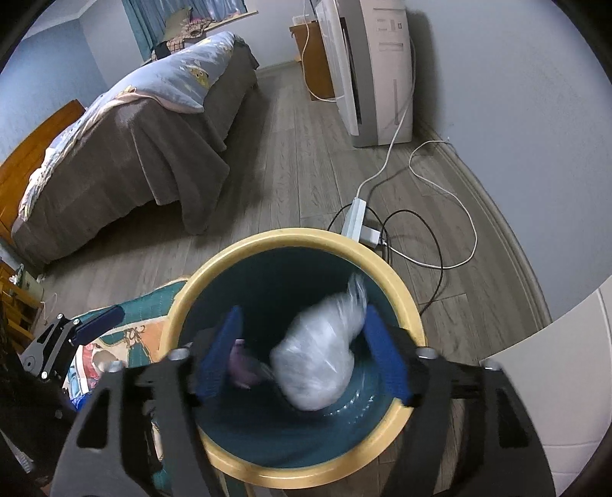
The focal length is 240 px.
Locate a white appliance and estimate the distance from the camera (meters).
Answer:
[375, 69], 0.540 meters

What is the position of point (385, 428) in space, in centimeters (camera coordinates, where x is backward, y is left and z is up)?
(-12.9, -6.1, -13.2)

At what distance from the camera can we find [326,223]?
0.608 metres

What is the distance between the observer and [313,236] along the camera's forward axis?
24.7cm

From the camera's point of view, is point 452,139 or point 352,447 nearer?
point 352,447

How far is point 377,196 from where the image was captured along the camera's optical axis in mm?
625

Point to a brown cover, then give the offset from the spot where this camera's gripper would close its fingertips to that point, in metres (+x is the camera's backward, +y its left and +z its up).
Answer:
(126,160), offset (-0.382, 0.522, 0.300)

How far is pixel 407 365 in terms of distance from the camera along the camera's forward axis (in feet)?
0.230

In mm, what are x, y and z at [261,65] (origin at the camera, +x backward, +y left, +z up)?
(-2190, 513, 2252)

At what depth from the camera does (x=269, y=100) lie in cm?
138.1

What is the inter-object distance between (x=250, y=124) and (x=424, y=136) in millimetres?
917

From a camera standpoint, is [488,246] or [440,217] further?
[440,217]

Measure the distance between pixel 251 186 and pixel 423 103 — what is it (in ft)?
2.286

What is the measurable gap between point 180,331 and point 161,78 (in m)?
0.695

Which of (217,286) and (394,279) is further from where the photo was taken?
(217,286)

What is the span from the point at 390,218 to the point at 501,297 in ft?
1.134

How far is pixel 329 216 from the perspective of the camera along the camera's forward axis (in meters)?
0.620

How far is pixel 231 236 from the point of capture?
25.91 inches

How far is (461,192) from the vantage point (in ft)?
1.793

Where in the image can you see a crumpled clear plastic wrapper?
[317, 363]
